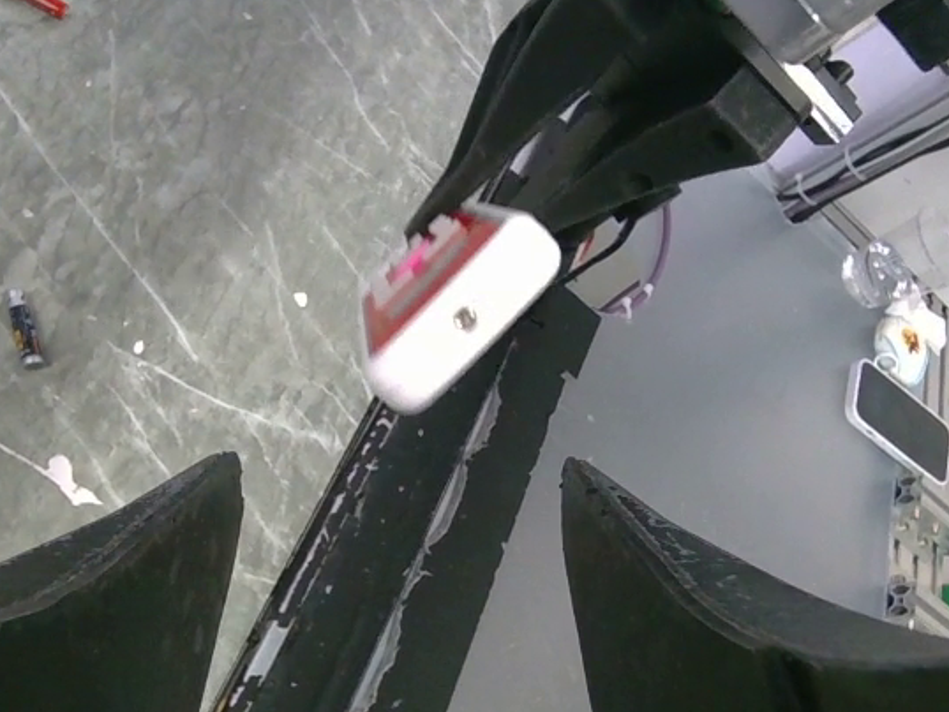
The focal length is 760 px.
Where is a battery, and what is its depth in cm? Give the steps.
Location: (23, 325)
Edges: (12, 289), (35, 368)
Size in pixels = √((35 - 12)² + (368 - 289)²) = 82 px
Real size ≈ 4.4 cm
Depth = focal length · real size / size in pixels = 760 · 4.4 / 82 = 40.8 cm
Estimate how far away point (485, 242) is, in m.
0.17
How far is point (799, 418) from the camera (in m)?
0.71
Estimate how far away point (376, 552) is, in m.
0.46
